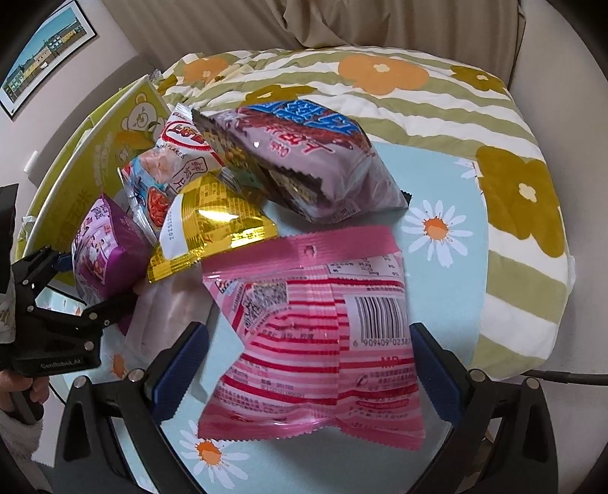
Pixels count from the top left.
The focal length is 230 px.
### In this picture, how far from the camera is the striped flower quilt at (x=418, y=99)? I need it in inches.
approx. 17.4 in

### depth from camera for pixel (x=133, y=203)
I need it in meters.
approx. 0.188 m

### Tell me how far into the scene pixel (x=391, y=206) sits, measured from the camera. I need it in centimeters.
approx. 14.2 cm

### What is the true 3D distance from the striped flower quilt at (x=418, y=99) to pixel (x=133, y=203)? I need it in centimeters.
approx. 63.8 cm

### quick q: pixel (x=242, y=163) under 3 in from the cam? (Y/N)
N

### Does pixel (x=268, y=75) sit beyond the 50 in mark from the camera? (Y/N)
N

